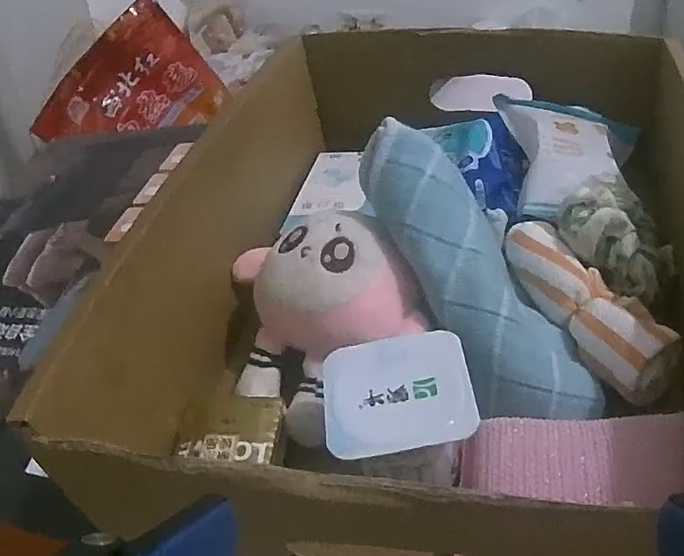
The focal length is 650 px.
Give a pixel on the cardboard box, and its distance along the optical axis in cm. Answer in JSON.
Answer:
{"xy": [160, 243], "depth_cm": 30.6}

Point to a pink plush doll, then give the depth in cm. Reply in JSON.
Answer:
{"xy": [318, 278], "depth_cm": 30.9}

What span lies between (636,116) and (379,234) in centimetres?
25.6

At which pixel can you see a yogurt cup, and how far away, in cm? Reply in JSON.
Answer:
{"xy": [396, 400], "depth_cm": 24.8}

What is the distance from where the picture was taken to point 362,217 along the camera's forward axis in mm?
325

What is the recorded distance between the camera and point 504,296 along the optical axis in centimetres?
28.3

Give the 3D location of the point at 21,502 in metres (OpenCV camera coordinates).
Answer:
(-0.225, 0.145, 0.384)

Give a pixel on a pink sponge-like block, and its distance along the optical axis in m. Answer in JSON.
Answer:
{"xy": [581, 461], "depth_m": 0.243}

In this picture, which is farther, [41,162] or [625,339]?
[41,162]

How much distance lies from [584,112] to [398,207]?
0.210 meters

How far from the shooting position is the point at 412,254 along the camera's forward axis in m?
0.299

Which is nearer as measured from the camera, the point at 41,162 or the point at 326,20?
the point at 41,162

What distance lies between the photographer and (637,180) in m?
0.423

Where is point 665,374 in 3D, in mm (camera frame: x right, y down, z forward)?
(154, 45, 280)

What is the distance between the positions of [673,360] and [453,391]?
4.87 inches

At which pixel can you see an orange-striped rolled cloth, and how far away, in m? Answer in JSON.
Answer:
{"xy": [594, 312], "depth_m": 0.293}

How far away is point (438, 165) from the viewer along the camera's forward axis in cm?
30.6

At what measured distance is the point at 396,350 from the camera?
266 millimetres

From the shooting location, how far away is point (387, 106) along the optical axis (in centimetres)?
50.6

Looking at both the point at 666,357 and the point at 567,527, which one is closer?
the point at 567,527

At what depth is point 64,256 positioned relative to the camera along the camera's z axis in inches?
23.38

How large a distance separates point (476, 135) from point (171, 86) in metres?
1.443

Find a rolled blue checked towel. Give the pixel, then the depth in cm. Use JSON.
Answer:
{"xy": [468, 269], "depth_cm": 28.7}
